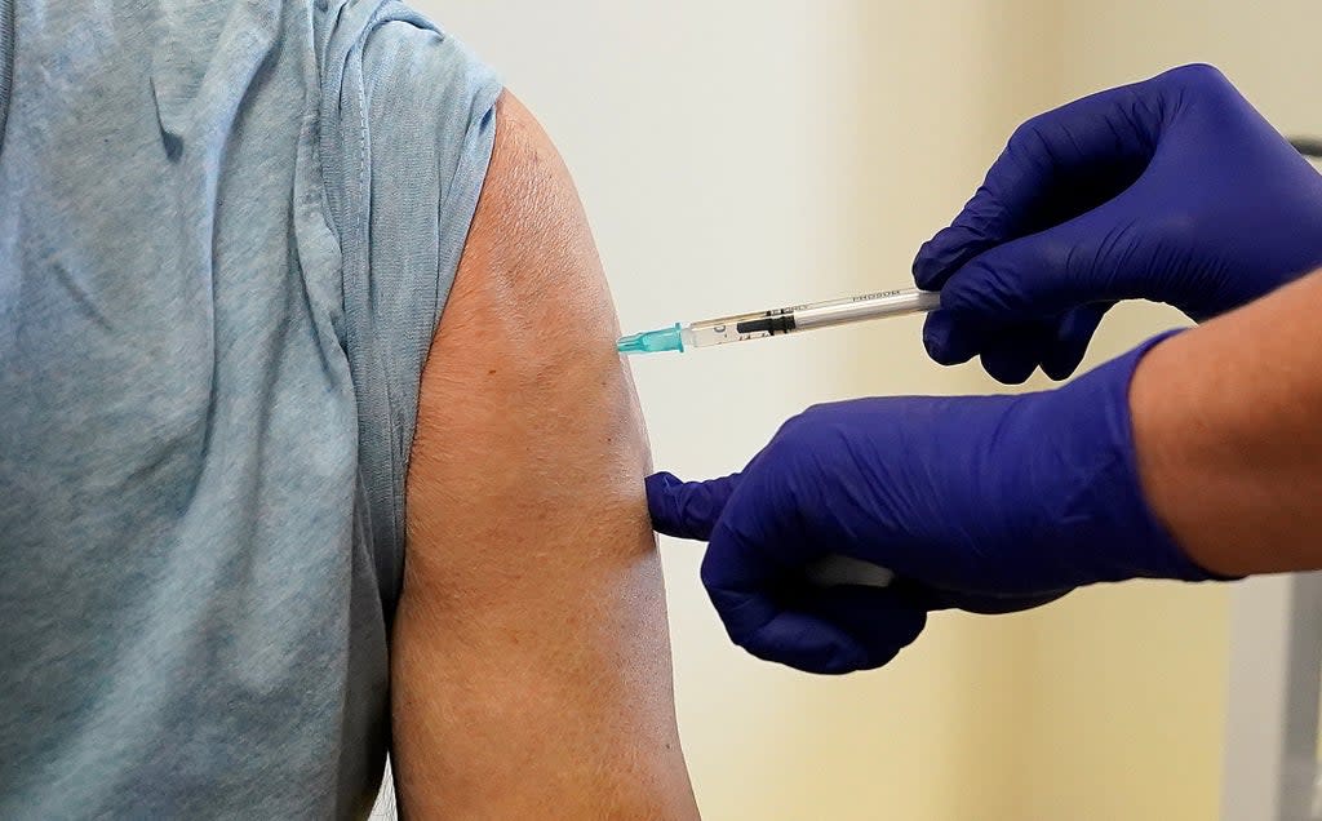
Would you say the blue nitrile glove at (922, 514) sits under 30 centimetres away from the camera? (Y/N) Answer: N
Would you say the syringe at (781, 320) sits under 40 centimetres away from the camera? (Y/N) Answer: N
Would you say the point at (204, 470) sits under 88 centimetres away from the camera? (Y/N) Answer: Y
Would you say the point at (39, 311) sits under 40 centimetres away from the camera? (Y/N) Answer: N
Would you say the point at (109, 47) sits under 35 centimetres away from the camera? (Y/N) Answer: N
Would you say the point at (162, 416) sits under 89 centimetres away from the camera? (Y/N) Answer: Y
